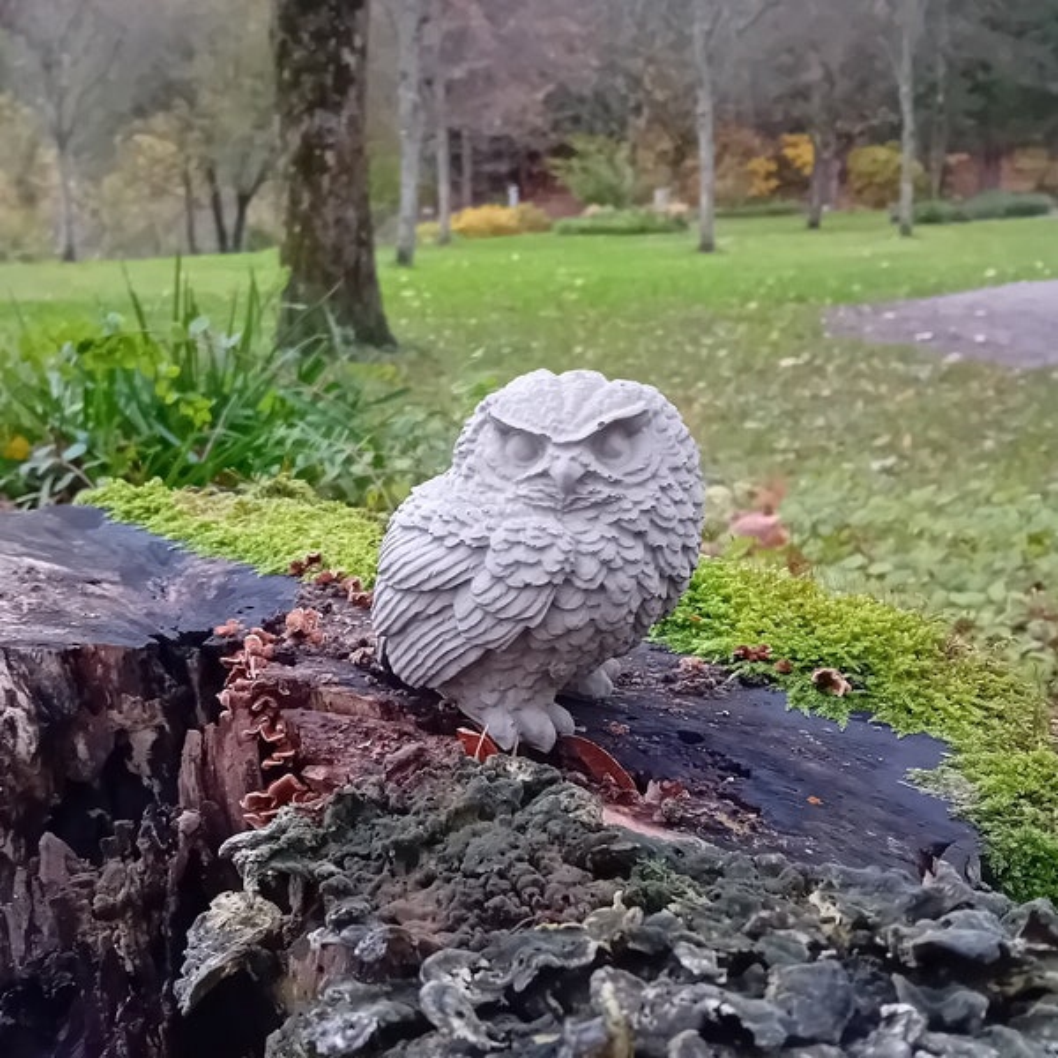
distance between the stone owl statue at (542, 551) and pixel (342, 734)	8.8 cm
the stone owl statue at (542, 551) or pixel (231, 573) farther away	Pixel (231, 573)
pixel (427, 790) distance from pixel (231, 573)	20.0 cm
